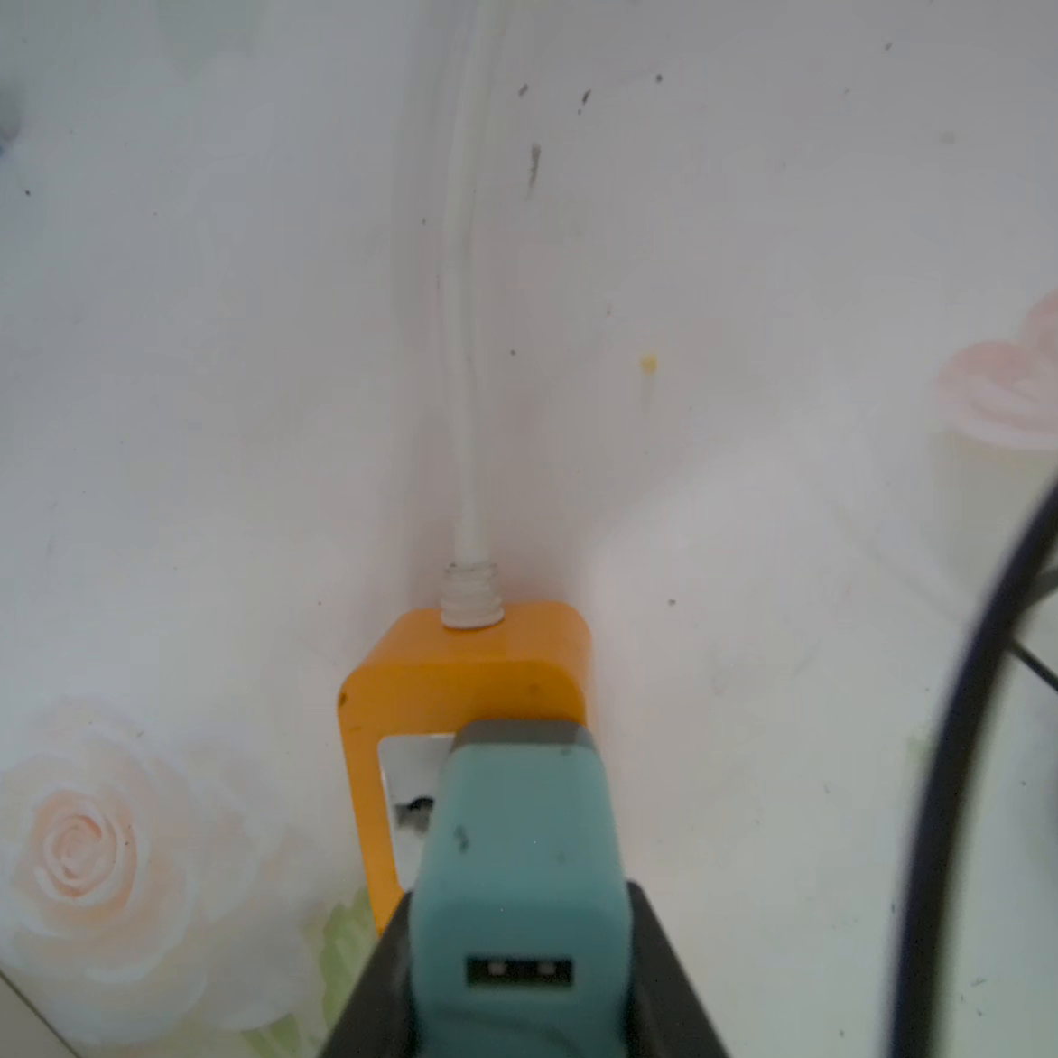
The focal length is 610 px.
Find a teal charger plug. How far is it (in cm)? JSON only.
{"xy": [519, 904], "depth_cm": 7.1}
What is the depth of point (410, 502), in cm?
16.1
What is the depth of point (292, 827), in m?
0.18
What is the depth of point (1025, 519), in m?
0.15
